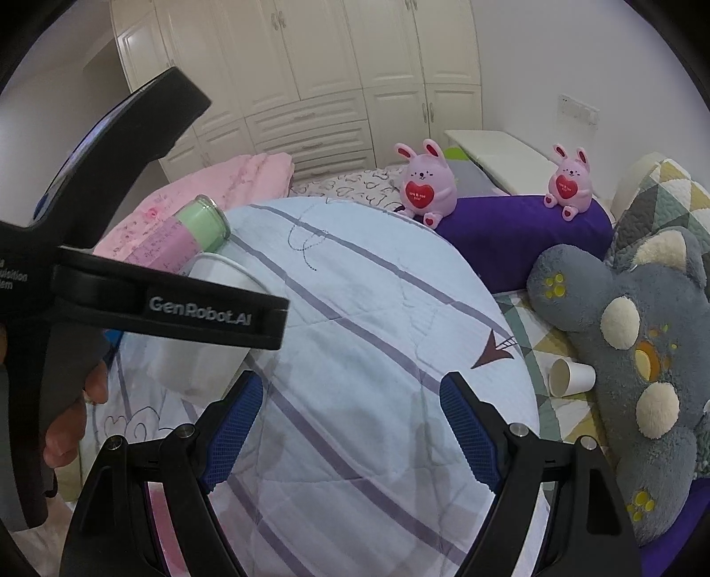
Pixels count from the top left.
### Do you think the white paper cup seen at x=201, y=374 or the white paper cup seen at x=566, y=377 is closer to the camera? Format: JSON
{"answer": "white paper cup seen at x=201, y=374"}

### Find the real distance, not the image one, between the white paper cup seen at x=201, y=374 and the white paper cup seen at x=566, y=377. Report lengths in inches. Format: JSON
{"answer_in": 20.9}

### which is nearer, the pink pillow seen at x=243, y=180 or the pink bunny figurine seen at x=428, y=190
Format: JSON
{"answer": "pink bunny figurine"}

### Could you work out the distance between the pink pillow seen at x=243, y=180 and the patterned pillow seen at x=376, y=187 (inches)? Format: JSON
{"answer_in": 24.0}

